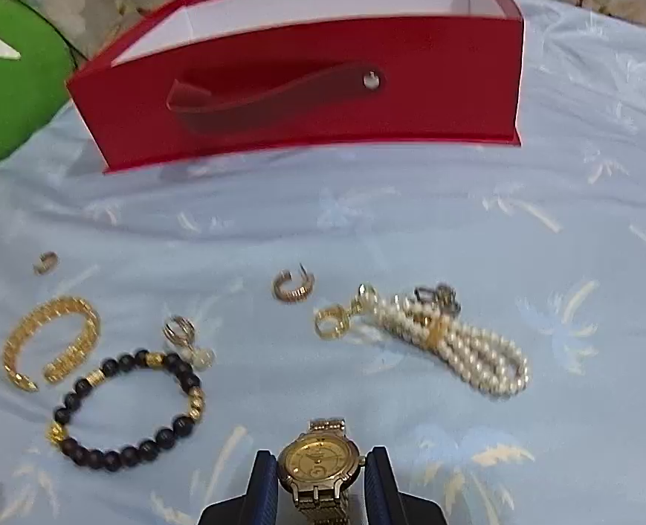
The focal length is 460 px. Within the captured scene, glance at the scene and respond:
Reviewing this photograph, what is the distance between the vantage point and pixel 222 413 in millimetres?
164

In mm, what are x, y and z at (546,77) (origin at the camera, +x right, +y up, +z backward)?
(208, 186, -380)

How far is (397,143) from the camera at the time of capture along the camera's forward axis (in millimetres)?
308

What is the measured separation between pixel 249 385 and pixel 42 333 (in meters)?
0.133

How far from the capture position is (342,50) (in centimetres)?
26.8

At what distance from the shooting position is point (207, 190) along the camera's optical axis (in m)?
0.297

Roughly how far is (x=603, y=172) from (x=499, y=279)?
14.3 centimetres

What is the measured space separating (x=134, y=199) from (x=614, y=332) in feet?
0.991

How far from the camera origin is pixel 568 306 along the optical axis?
0.592ft

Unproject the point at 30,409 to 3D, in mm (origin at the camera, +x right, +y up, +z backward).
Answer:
(-138, -62, -177)

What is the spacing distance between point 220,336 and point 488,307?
0.115 metres

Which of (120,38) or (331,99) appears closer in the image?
(331,99)

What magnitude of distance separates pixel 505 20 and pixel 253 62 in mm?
158

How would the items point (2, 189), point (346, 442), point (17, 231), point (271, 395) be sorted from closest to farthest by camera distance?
1. point (346, 442)
2. point (271, 395)
3. point (17, 231)
4. point (2, 189)

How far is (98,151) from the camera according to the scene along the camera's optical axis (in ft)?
1.302

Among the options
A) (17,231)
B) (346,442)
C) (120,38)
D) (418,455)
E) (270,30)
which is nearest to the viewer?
(346,442)

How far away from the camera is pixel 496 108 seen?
280 mm

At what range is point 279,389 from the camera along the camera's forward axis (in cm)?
16.9

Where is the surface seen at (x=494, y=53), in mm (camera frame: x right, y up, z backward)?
(103, 133, -250)

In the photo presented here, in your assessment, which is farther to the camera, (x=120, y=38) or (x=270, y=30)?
(x=120, y=38)

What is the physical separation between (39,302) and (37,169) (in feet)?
0.818

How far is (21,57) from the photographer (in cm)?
48.5

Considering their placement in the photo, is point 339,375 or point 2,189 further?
point 2,189
